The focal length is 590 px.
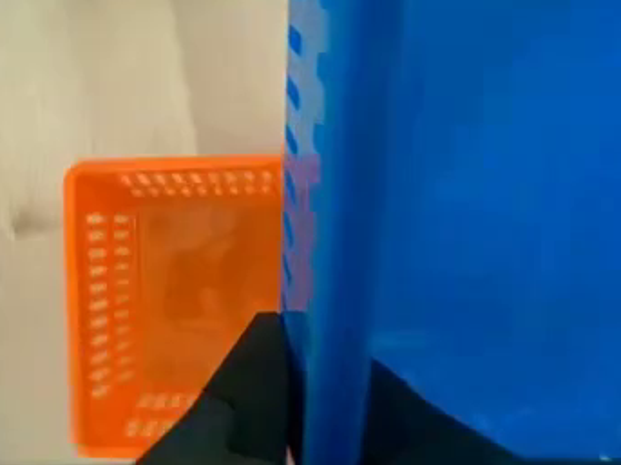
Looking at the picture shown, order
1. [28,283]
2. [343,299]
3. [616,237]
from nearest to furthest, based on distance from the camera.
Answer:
[343,299] < [616,237] < [28,283]

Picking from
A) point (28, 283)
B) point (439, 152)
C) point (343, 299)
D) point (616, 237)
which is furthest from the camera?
point (28, 283)

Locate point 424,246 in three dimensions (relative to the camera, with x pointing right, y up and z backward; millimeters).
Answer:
(28, -4, -153)

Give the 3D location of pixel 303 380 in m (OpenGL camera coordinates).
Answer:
(-0.001, -0.020, -0.079)

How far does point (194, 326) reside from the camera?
0.871 feet

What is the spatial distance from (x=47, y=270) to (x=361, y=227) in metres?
0.23

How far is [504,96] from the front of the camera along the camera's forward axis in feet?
0.48

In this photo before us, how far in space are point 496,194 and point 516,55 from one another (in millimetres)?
33

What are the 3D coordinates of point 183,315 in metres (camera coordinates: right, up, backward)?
(-0.059, -0.039, -0.265)

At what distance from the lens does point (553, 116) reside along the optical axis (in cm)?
15.3

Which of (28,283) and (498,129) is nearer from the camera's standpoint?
(498,129)

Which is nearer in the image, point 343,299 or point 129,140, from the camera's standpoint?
point 343,299

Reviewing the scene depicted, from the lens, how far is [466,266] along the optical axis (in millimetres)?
158

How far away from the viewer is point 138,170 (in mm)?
211

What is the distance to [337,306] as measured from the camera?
2.58 inches

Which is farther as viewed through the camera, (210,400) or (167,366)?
(167,366)

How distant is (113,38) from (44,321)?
0.14m

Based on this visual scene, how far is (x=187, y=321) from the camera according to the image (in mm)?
265

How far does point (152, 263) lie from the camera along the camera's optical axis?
26.3 cm

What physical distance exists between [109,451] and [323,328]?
0.18 m

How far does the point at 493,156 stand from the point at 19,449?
24.2cm

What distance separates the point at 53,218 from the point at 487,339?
0.643ft

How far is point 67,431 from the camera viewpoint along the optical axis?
0.26 metres
